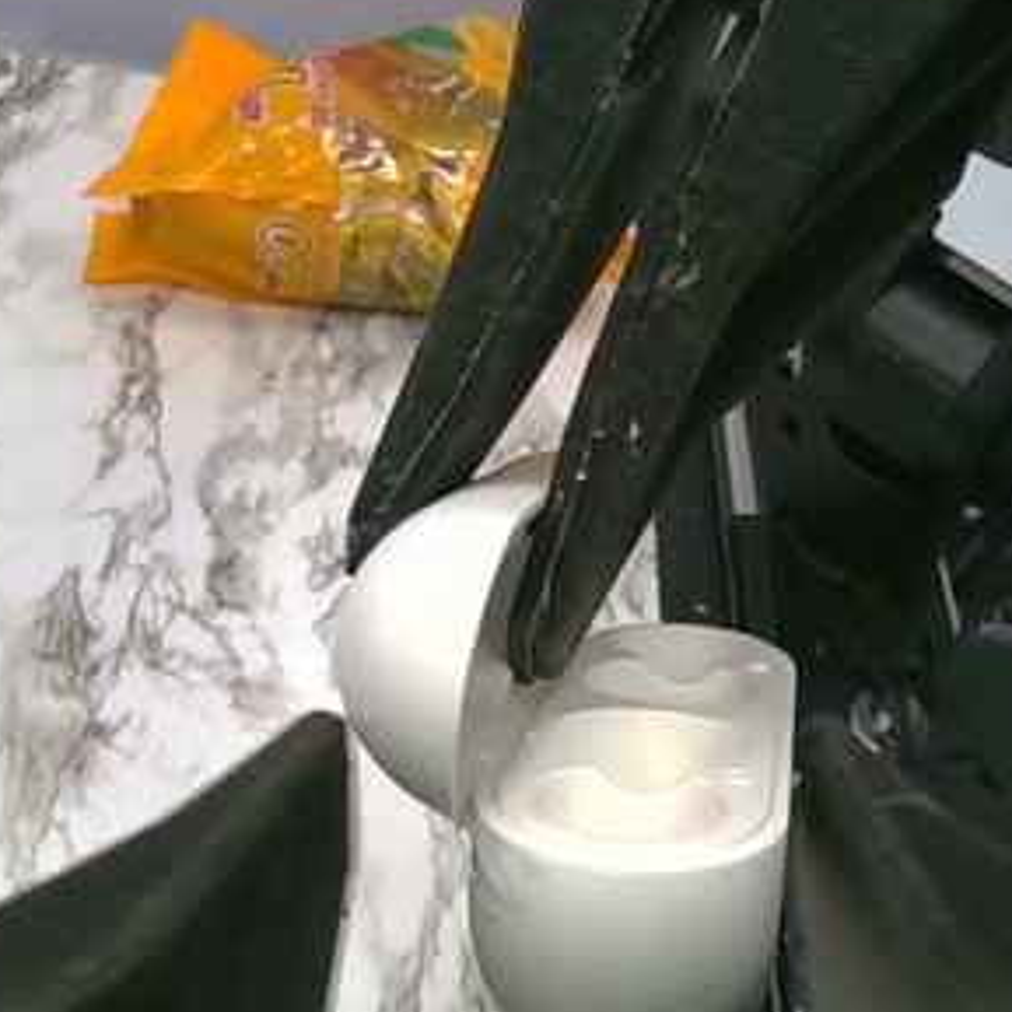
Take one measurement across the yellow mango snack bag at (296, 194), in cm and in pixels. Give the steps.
Real size ≈ 9.4 cm
Endpoints: (292, 301), (303, 60)
Apparent size = sqrt((303 - 292)^2 + (301 - 60)^2) = 241 px
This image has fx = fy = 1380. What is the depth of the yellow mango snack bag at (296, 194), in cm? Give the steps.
Depth = focal length * real size / apparent size = 1380 * 9.4 / 241 = 53.8 cm
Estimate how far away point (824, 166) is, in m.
0.105
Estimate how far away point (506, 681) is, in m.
0.115
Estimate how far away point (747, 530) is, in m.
0.546
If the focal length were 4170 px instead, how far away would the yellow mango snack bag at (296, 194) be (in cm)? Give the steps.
Depth = focal length * real size / apparent size = 4170 * 9.4 / 241 = 162.6 cm
